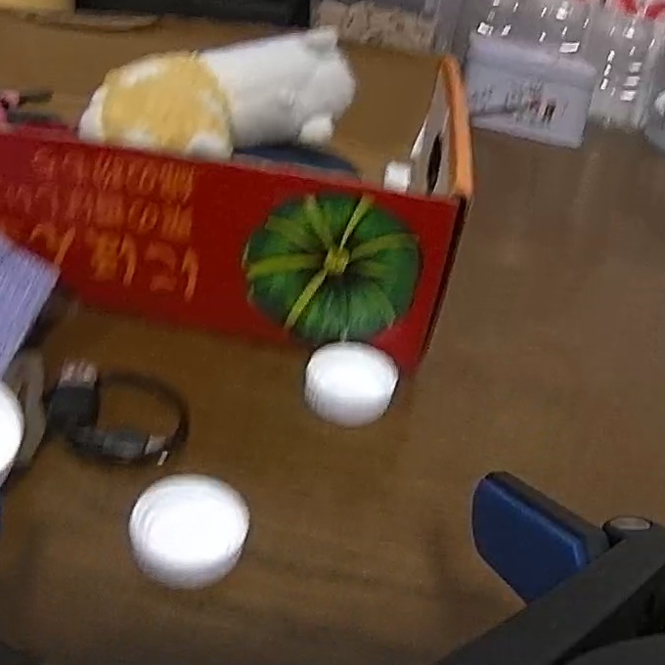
Suppose a sheet of paper hides the photo's left half. Would most of the plush toy be hidden?
1) no 2) yes
2
If you guide a person sharing the camera's view toward the plush toy by clock directions, with 12 straight ahead, is it closer to 3 o'clock or 9 o'clock?
1) 3 o'clock 2) 9 o'clock
2
Should someone behind the camera, looking the same way, grab the box at (163, 237) with their left or right hand to avoid reaching across their body?
1) right 2) left
2
Switching sharp focus from the plush toy to the small white bottle cap at (185, 523), should the focus distance move farther or nearer?
1) farther 2) nearer
2
In a Cartesian frame with y pointing up over the image, would subtracting the y of the small white bottle cap at (185, 523) from the y of the plush toy give a positive or negative number?
1) positive 2) negative
1
